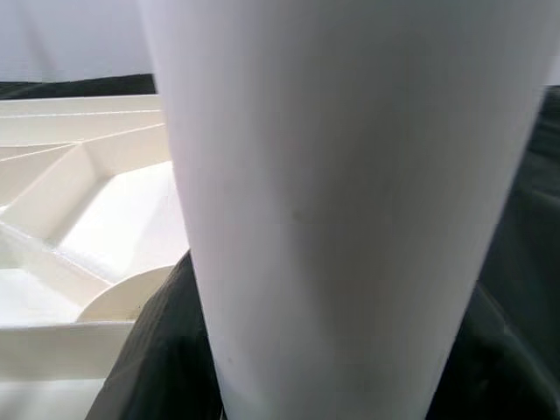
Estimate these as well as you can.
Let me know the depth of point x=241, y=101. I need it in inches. about 1.6 inches
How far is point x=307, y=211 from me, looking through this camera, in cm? about 4.5 centimetres
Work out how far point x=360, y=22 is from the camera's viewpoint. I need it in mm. about 36 millimetres
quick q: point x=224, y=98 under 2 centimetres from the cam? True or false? false
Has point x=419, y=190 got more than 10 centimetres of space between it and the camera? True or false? false
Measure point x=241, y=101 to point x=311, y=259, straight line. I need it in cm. about 2.3 centimetres
